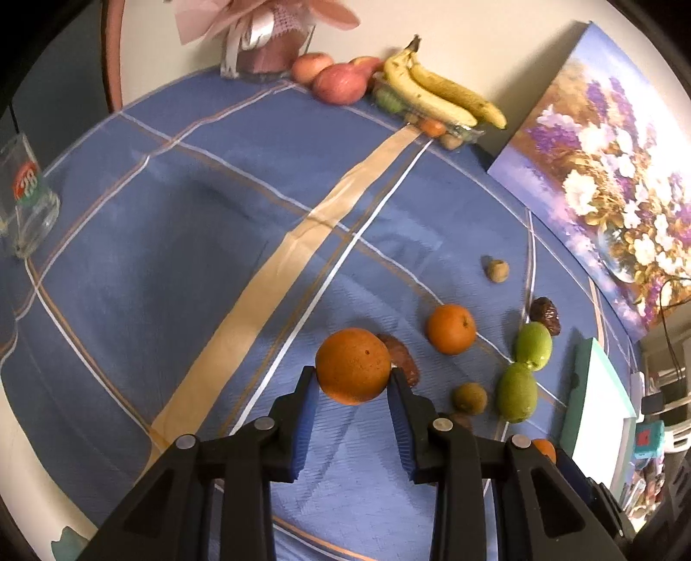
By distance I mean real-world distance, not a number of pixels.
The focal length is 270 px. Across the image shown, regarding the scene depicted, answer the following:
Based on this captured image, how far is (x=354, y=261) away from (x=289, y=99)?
0.929 feet

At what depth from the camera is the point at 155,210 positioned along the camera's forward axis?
0.557 ft

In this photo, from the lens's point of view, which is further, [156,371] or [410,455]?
[156,371]

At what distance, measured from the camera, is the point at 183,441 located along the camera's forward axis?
0.06m

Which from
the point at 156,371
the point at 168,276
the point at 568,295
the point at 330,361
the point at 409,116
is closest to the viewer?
the point at 330,361

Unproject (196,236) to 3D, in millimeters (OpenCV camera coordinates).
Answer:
(-117, -51, 174)

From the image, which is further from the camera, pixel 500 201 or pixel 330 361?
pixel 500 201

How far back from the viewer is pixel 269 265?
183 millimetres

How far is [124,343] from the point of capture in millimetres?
129

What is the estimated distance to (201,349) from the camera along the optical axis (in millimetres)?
148

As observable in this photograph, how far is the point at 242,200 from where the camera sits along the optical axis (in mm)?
198

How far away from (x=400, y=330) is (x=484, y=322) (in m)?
0.09

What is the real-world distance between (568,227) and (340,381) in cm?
47.7

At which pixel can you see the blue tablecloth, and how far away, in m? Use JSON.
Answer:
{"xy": [194, 241], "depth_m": 0.172}

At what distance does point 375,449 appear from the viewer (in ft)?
0.51

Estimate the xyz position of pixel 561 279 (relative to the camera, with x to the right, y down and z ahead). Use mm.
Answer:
(315, -35, 301)

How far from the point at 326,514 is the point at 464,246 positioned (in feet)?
0.87

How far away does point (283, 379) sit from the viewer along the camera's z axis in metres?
0.16

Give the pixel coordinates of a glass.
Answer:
(26, 202)
